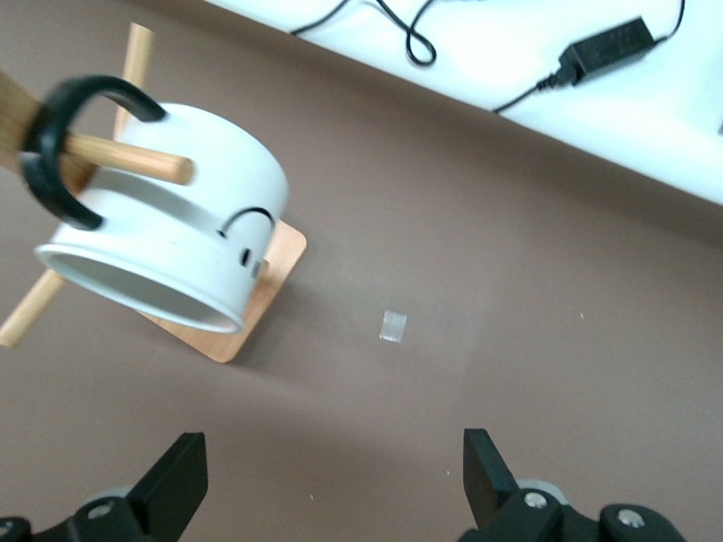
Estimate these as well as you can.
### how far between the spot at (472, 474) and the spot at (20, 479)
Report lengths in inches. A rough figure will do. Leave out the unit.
19

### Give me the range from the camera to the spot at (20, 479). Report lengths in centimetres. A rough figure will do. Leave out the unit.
42

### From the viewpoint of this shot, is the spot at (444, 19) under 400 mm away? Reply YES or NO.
NO

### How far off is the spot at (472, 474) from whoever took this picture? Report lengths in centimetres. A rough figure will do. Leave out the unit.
14

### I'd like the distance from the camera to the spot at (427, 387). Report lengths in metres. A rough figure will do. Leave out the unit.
0.47

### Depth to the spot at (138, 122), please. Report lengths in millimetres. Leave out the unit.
197

